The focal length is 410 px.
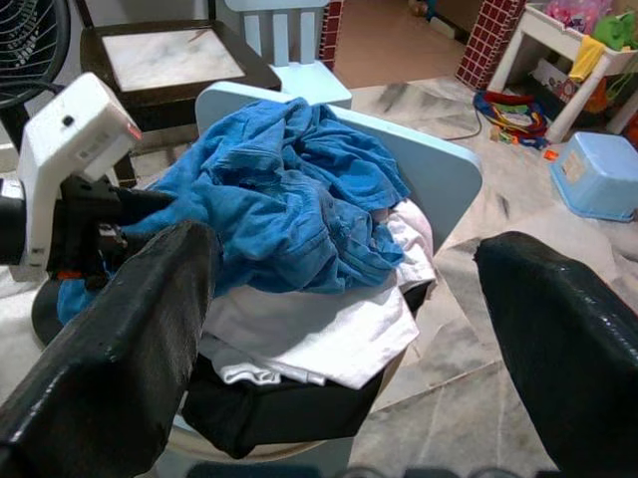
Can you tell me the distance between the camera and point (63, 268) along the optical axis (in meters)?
0.246

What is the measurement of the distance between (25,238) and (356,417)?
0.247 metres

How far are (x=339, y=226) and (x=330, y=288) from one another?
52 mm

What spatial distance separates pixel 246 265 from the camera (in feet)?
1.044

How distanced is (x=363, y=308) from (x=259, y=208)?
0.122m

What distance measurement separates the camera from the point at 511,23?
172.2 cm

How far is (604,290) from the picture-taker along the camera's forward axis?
7.0 cm

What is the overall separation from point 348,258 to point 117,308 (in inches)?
11.21

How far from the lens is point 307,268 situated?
1.023ft

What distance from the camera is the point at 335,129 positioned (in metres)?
0.450

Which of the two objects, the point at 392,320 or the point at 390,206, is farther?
the point at 390,206

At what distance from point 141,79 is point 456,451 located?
3.531 ft

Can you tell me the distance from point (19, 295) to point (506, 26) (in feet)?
6.540

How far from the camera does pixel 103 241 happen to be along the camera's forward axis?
233 millimetres

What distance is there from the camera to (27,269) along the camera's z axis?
0.235m

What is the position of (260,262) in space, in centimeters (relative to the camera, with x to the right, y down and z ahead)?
(-4.4, 2.0, 31.2)

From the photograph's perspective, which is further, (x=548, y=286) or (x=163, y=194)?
(x=163, y=194)

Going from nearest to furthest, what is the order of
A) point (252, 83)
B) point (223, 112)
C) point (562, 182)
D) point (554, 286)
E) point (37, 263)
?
point (554, 286) < point (37, 263) < point (223, 112) < point (252, 83) < point (562, 182)

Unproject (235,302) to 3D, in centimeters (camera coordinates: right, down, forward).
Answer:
(-7.0, 5.6, 34.6)

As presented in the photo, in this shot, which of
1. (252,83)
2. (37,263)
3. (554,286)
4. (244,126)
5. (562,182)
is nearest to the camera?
(554,286)

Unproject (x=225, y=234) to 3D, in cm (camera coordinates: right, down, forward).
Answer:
(-7.1, -0.2, 31.5)

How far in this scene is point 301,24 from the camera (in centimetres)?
128.2

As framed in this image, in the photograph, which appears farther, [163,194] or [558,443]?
[163,194]
